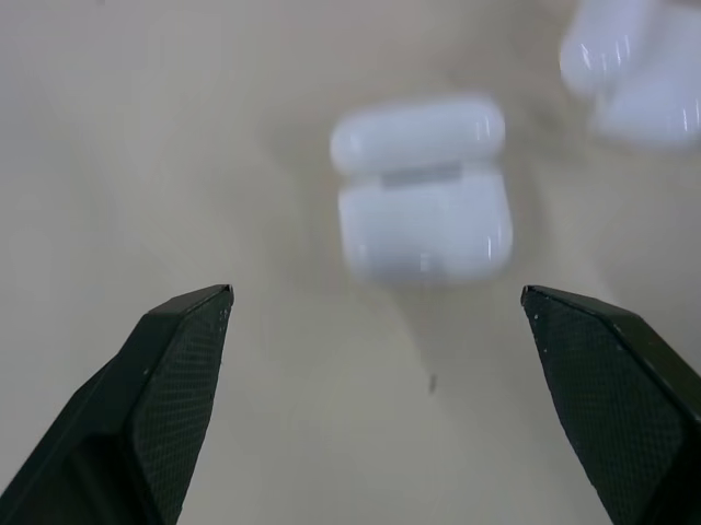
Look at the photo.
(1) Can you tell if the spot at pixel (196, 454) is closer to the camera than the spot at pixel (372, 209)? Yes or no?
Solution: yes
(2) Checking: how far is the spot at pixel (573, 141) from the spot at pixel (358, 240)?
Solution: 7.1 cm
(3) What distance separates the spot at pixel (358, 240) from the camera?
Solution: 12.8 cm
(4) Camera-to-spot at pixel (482, 164) range?
Solution: 12.9 cm
(5) Estimate the camera's range to the spot at pixel (351, 261).
Solution: 12.7 cm
(6) Report the depth value at the spot at pixel (573, 141).
Solution: 12.9 cm
